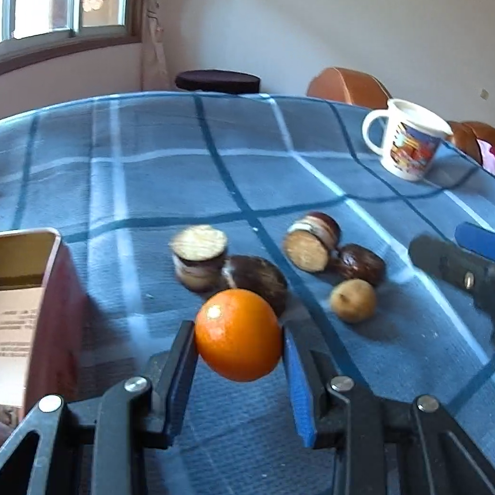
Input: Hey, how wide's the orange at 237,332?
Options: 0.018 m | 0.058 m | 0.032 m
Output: 0.032 m
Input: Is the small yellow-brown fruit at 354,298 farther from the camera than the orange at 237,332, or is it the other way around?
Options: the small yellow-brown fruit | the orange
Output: the small yellow-brown fruit
